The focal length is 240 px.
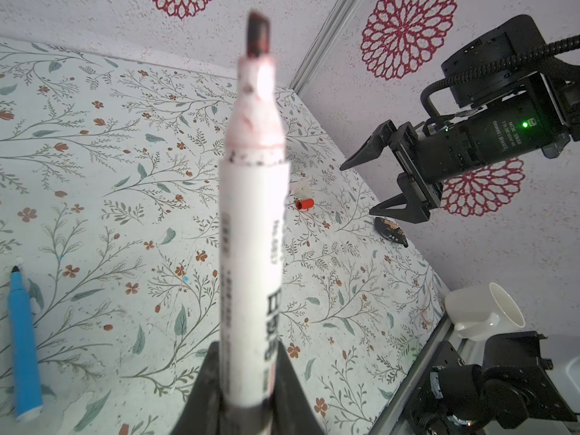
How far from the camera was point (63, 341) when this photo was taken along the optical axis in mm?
193

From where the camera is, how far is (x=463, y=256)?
66.3cm

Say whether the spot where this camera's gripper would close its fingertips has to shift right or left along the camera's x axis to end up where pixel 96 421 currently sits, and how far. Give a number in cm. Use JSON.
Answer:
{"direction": "left", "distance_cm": 14.6}

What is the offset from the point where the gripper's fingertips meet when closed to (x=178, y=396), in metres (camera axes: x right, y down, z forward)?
(-0.093, 0.116, 0.134)

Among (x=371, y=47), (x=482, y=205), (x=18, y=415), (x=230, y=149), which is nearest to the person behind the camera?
(x=230, y=149)

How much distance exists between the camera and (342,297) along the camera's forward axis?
1.410 feet

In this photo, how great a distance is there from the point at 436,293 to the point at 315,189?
344 millimetres

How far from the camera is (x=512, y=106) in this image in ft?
0.92

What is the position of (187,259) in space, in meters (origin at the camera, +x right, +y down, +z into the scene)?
(-0.137, 0.052, 0.304)

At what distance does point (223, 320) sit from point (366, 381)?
1.257 feet

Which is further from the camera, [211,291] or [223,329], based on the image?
[211,291]

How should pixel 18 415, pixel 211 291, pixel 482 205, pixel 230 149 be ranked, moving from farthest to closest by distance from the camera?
1. pixel 482 205
2. pixel 211 291
3. pixel 18 415
4. pixel 230 149

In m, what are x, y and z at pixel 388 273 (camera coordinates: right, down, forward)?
(0.196, 0.107, 0.546)

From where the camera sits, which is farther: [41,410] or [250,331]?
[41,410]

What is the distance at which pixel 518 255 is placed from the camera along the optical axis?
602 millimetres

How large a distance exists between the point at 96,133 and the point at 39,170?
95 mm

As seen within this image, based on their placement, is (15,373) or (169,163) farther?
(169,163)

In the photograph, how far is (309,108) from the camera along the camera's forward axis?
0.87 m

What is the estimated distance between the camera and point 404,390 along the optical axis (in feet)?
1.32

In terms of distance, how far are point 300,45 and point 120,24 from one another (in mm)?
498

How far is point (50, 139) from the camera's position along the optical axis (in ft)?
0.90

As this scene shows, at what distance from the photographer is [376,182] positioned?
2.479ft

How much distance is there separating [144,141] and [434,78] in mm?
660

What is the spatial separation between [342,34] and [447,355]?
2.580ft

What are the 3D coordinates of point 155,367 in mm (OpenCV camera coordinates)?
(-135, 142, 227)

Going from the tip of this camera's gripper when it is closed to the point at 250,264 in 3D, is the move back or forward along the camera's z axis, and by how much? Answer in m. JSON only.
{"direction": "back", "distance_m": 0.038}

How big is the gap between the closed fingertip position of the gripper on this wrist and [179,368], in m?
0.20
